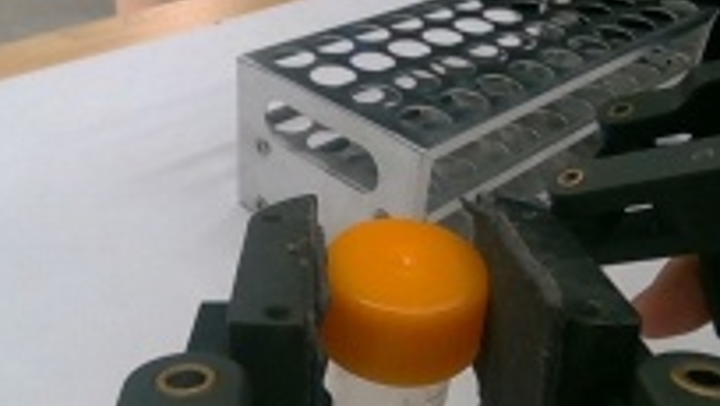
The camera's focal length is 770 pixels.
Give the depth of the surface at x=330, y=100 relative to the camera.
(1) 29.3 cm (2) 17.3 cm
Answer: 1
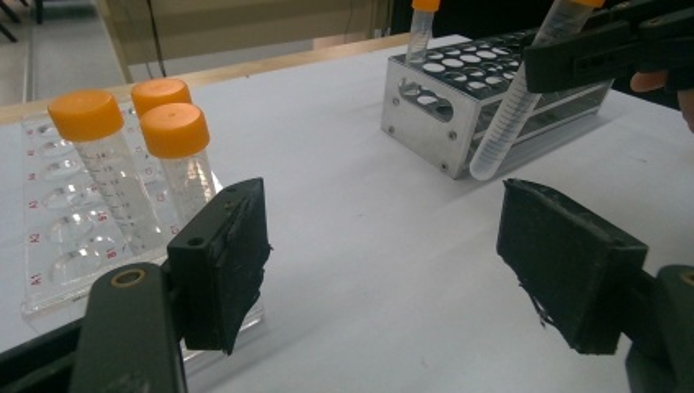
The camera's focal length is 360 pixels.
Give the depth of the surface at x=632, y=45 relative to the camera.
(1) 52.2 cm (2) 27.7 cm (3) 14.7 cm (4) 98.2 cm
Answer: 3
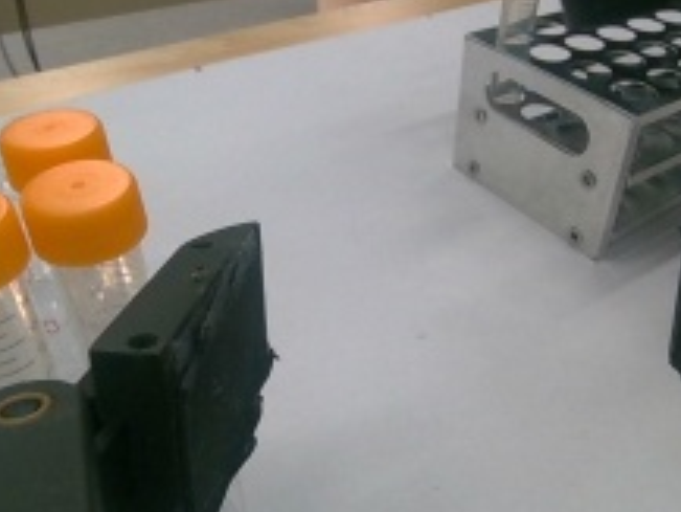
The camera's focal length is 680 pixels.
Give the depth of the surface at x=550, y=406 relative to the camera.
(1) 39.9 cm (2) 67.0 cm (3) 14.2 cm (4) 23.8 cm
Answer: 4
